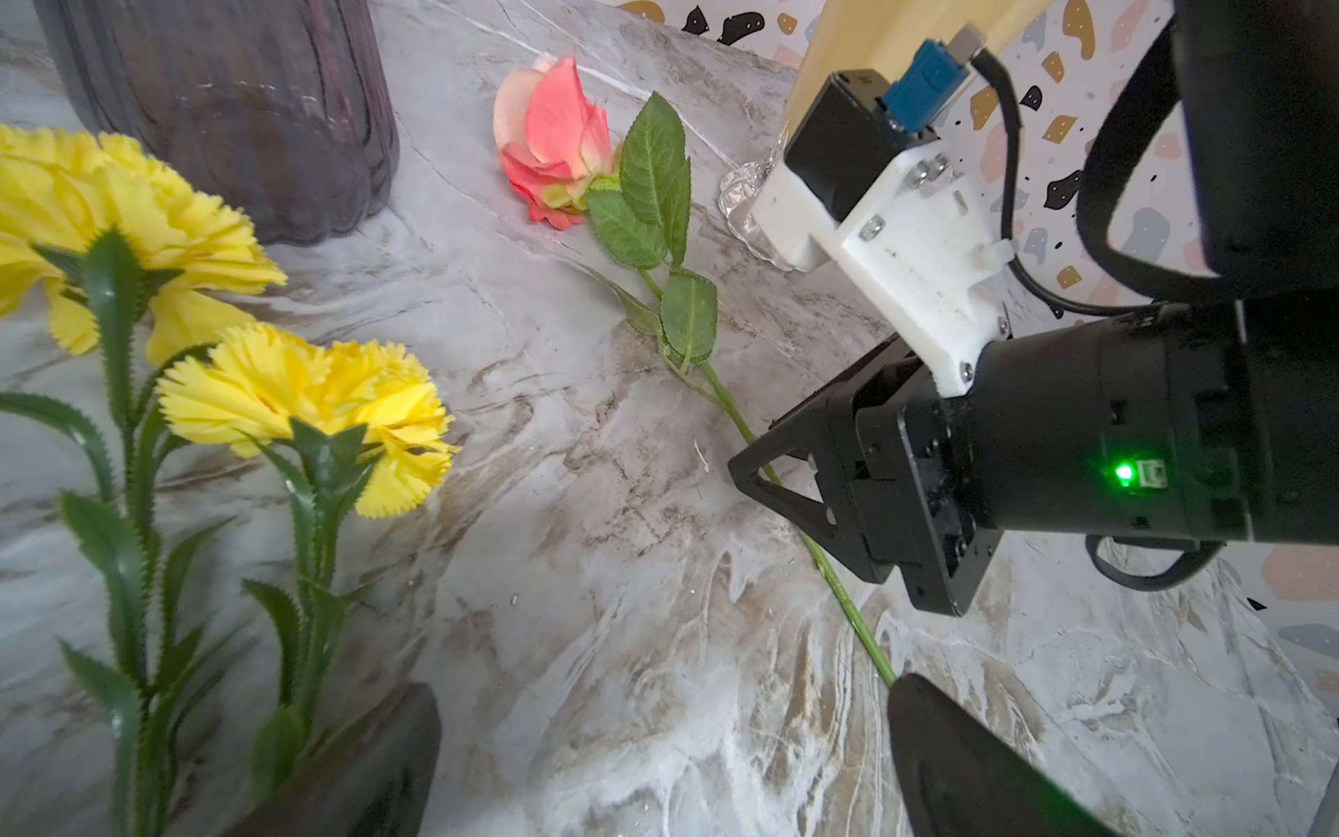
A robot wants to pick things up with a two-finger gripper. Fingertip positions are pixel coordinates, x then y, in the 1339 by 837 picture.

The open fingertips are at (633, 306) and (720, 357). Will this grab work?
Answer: Yes

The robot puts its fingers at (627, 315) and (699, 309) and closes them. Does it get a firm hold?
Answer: Yes

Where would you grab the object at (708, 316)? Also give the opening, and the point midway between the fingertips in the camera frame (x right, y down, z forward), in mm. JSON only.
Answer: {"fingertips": [[625, 344], [720, 331]], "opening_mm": 60, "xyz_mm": [7, -48, 245]}

